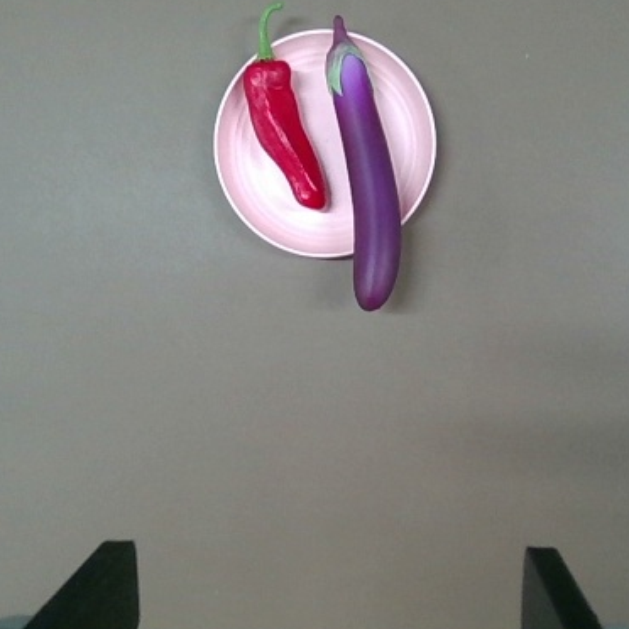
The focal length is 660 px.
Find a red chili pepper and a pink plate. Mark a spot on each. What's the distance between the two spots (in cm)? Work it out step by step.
Red chili pepper: at (268, 80), depth ~ 55.9 cm
Pink plate: at (252, 181), depth ~ 60.4 cm
Offset across the image ~ 7.9 cm
Depth offset = 60.4 - 55.9 = 4.5 cm
Straight-line distance = sqrt(offset across the image**2 + depth offset**2) = sqrt(7.9**2 + 4.5**2) = 9.1 cm
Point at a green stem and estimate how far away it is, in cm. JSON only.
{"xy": [262, 24], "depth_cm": 55.9}
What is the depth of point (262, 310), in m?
0.62
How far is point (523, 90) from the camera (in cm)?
59.0
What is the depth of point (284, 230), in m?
0.60
